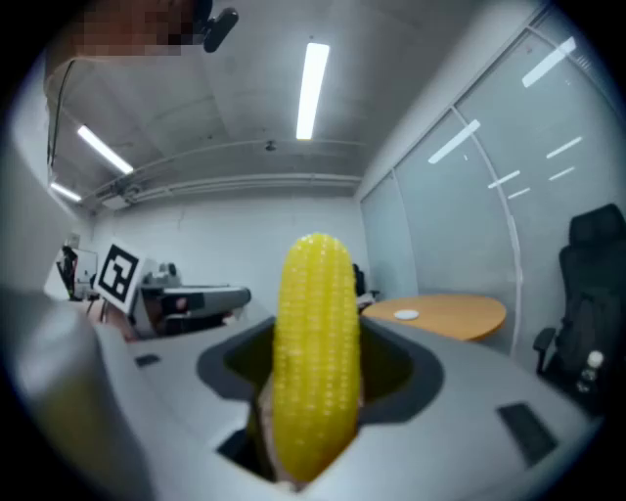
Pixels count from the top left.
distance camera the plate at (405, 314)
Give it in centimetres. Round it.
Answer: 83 cm
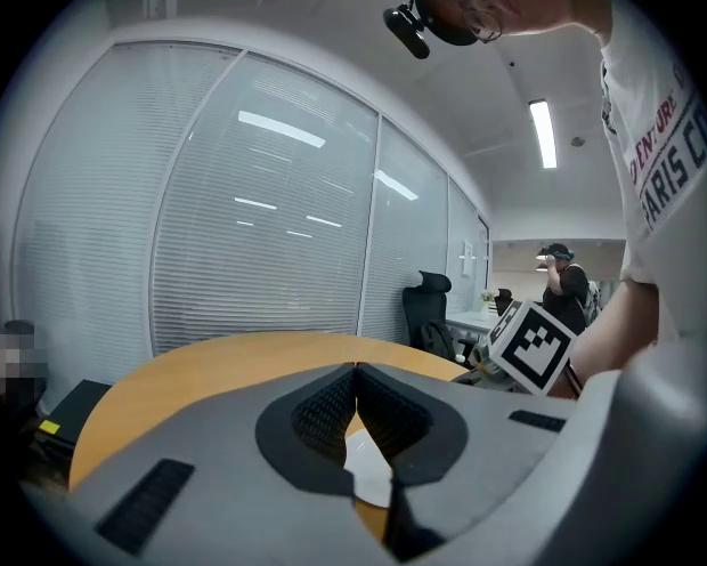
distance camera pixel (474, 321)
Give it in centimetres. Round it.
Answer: 145 cm
